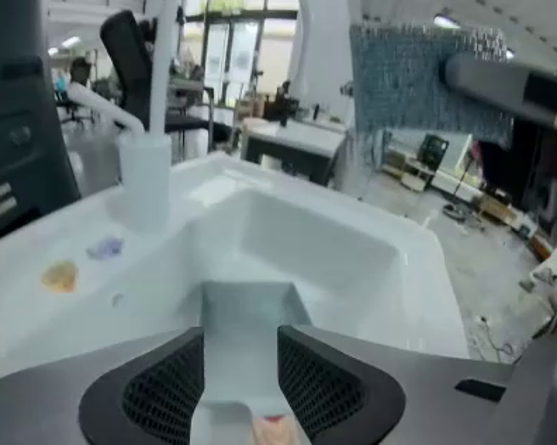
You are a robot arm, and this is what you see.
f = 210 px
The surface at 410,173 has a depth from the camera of 383.7 cm.
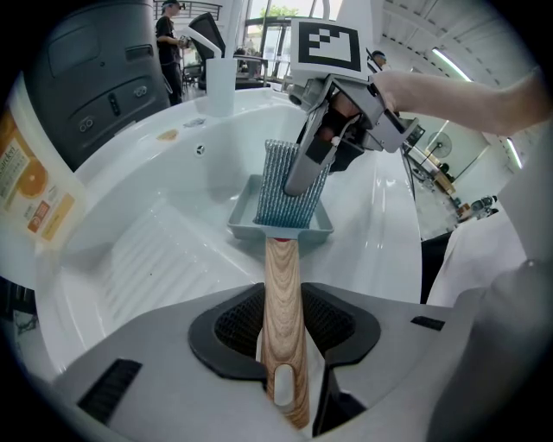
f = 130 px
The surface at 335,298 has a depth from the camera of 6.8 cm.
